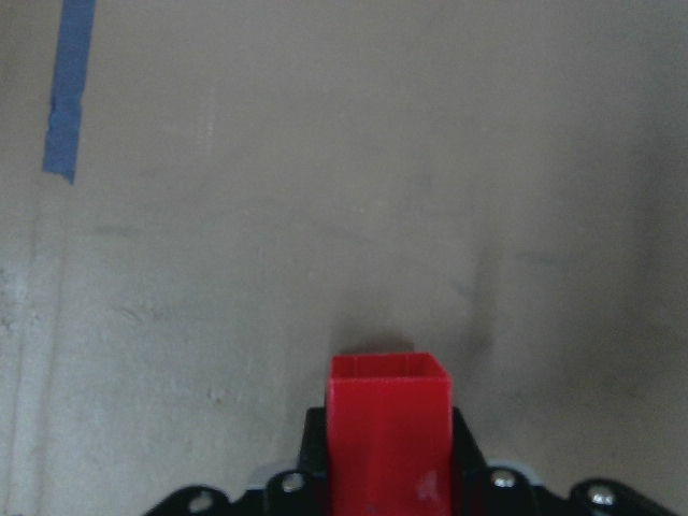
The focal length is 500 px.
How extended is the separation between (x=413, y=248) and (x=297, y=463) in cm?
7.5

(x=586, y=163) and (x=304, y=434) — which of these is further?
(x=586, y=163)

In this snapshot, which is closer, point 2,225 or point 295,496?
point 295,496

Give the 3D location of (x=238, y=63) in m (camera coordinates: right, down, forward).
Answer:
(-0.035, -0.062, 0.161)

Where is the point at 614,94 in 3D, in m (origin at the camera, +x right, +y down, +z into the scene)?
(0.088, -0.054, 0.164)

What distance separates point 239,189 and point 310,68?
45mm

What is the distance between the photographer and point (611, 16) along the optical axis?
0.164 metres

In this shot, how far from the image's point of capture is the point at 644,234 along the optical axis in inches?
6.51

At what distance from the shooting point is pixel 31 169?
0.159 m

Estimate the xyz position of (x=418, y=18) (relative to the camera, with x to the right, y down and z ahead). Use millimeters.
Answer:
(23, -78, 162)

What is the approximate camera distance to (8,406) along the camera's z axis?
0.526 ft

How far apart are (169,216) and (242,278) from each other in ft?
0.101

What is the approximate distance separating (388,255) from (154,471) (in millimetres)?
104

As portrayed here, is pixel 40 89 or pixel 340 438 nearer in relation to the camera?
pixel 340 438

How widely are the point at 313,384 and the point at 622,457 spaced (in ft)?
0.349

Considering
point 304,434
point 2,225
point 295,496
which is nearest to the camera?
point 295,496

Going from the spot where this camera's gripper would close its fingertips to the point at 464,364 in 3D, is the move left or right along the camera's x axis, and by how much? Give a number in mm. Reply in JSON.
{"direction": "right", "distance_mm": 27}

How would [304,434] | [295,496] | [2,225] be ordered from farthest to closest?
[2,225]
[304,434]
[295,496]

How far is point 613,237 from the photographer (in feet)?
0.542

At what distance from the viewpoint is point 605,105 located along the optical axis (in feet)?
0.539

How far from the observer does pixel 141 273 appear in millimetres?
161

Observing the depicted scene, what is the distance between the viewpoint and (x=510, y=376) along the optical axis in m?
0.165

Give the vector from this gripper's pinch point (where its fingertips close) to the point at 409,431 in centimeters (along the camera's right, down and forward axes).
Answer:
(0.4, -1.4, -3.5)

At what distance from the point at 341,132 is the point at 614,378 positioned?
12.2 centimetres

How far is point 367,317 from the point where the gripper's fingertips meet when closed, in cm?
3.9

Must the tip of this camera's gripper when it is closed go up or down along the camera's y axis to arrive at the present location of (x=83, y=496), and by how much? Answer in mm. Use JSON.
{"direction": "down", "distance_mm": 20}

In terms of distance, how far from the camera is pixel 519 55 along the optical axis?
0.163 meters
